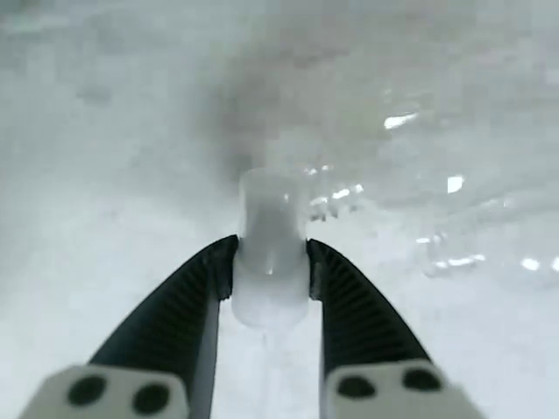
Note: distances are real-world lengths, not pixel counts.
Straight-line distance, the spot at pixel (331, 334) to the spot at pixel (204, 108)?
9.0 cm.
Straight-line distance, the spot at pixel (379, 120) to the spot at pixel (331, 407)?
10.9 cm.
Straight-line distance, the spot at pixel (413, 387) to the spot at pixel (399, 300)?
11.7 cm.
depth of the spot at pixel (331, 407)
7.1 cm.
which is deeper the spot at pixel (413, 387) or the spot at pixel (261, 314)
The spot at pixel (261, 314).
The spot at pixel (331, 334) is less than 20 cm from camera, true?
Yes.
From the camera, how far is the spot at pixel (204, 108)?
14.2 cm.
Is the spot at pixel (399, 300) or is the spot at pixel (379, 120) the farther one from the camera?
The spot at pixel (399, 300).
